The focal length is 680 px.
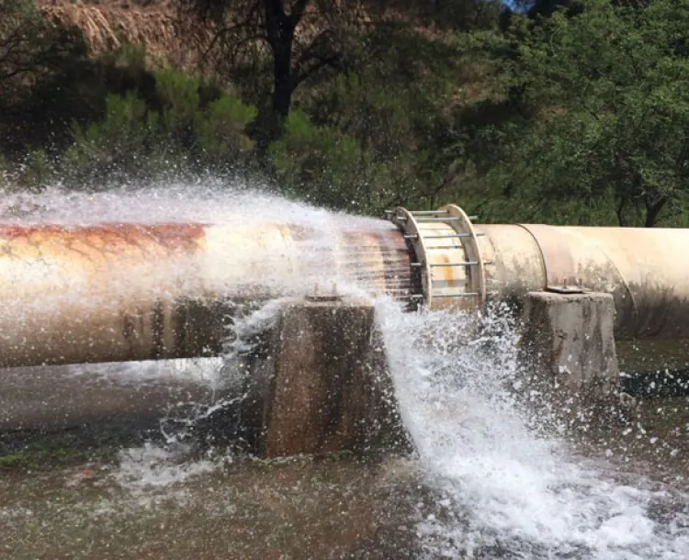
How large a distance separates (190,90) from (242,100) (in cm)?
182

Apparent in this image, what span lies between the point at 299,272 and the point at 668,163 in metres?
5.46

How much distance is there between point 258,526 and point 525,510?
3.88 ft

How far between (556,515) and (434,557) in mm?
703

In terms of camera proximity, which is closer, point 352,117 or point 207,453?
point 207,453

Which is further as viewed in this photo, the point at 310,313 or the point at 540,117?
the point at 540,117

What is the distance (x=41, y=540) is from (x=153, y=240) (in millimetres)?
1525

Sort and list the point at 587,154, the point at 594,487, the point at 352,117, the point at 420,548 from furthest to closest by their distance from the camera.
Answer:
the point at 352,117, the point at 587,154, the point at 594,487, the point at 420,548

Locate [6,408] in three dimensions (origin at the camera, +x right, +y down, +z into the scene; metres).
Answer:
(-2.07, 0.79, 4.20)

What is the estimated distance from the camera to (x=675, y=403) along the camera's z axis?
4.54 m

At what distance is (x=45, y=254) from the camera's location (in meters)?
3.35

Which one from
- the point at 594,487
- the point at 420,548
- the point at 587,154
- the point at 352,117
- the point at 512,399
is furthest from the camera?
the point at 352,117

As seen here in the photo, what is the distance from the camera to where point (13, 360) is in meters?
3.33

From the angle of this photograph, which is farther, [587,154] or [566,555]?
[587,154]

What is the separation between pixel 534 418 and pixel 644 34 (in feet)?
20.5

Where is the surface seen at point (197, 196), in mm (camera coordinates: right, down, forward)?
(-1074, -605, 4988)

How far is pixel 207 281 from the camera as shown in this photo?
3.57 m

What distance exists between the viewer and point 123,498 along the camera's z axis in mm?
3078

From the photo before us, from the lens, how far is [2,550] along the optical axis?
264cm

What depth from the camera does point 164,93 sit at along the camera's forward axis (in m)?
8.52

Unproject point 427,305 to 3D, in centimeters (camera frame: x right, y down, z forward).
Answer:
(47, 14, 390)

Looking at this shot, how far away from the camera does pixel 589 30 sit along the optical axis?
8.91m

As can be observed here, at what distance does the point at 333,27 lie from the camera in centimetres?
1108
